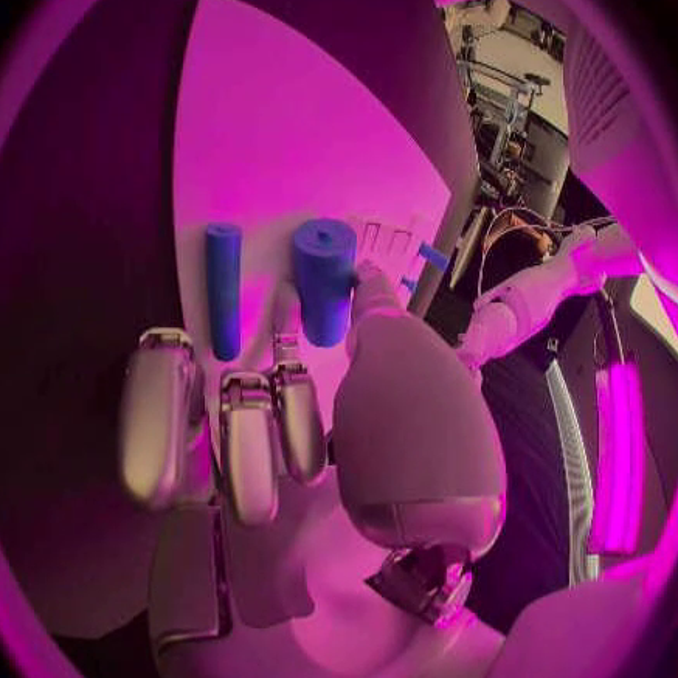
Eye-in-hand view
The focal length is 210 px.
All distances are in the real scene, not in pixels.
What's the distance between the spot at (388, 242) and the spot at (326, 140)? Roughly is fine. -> 0.09 m
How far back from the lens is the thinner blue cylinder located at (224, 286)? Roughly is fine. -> 0.07 m
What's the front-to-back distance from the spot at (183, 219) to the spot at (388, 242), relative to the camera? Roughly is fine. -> 0.10 m
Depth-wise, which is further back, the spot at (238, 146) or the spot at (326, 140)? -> the spot at (326, 140)
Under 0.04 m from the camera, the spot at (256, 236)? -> no
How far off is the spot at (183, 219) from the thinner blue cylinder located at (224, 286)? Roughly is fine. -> 0.03 m
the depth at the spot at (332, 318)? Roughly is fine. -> 0.12 m
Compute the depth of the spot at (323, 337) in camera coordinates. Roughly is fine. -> 0.13 m
